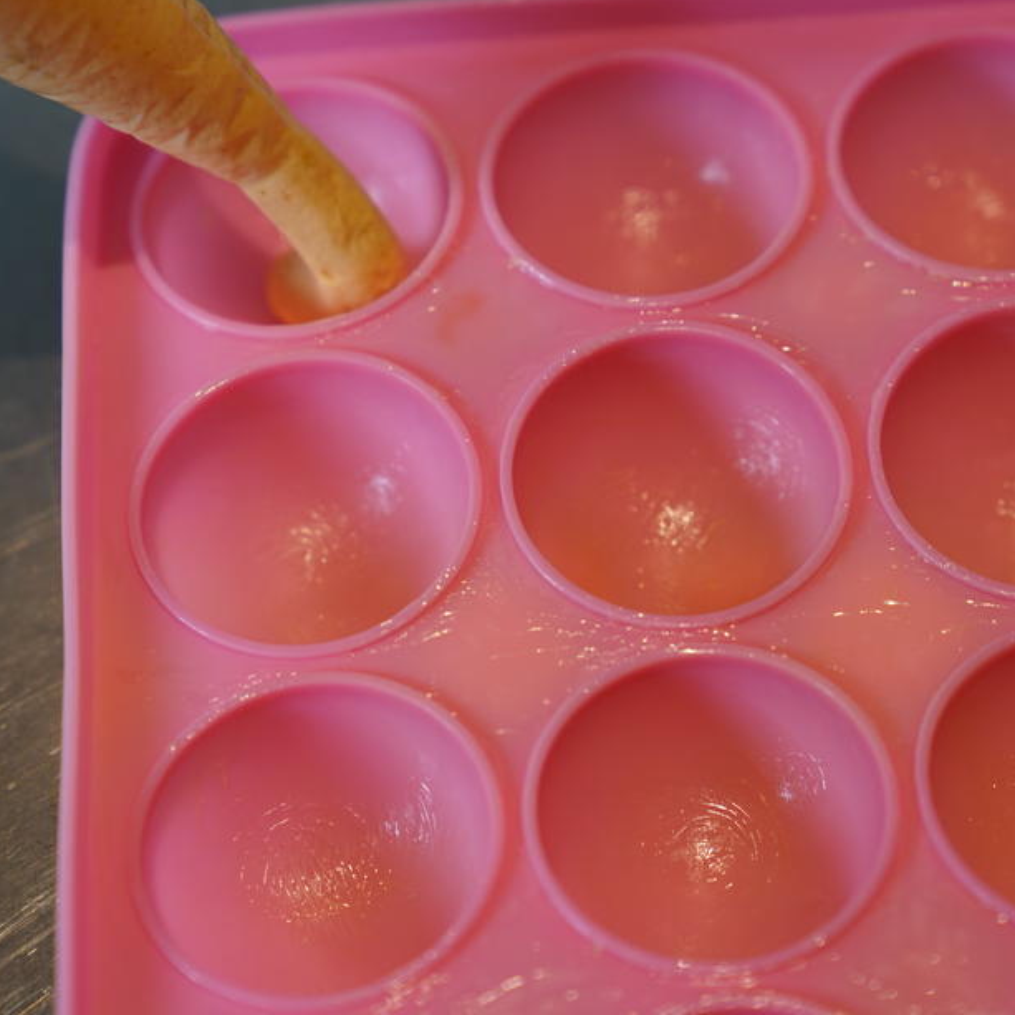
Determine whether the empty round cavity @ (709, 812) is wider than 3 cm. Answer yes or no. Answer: Yes
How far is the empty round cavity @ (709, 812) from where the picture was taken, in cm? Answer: 27.2 cm
